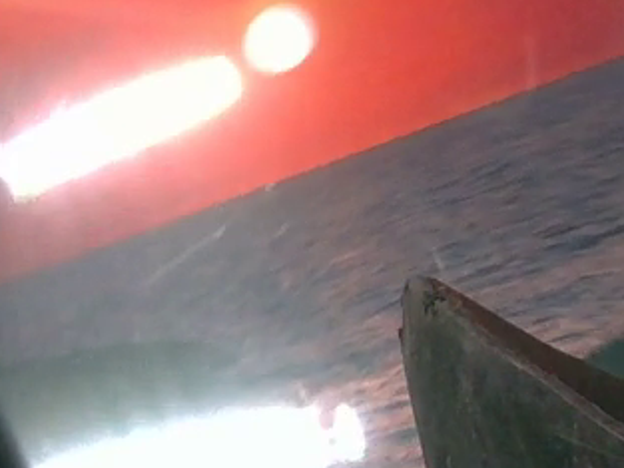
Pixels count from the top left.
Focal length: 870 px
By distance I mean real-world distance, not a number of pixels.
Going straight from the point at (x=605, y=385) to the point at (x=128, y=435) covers 30.0 centimeters.
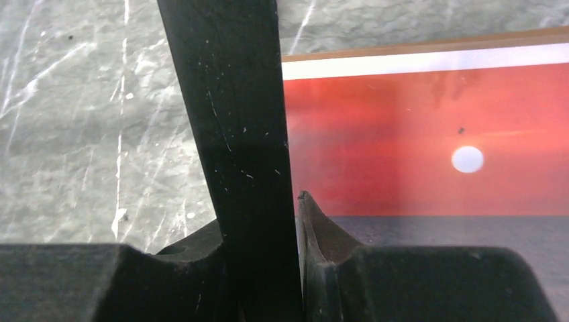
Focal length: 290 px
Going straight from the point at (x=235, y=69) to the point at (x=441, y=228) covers 25.9 centimeters.
